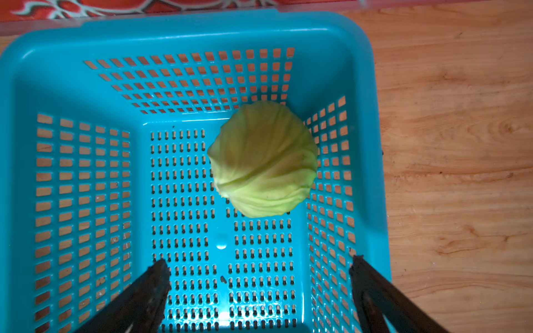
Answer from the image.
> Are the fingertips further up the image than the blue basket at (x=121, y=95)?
no
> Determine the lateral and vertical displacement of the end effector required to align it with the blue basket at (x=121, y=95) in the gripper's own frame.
135 millimetres to the left, then 58 millimetres up
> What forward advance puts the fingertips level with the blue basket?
132 millimetres
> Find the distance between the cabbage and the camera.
145 millimetres
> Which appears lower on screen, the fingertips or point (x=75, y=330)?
point (x=75, y=330)
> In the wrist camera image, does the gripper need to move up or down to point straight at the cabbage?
up
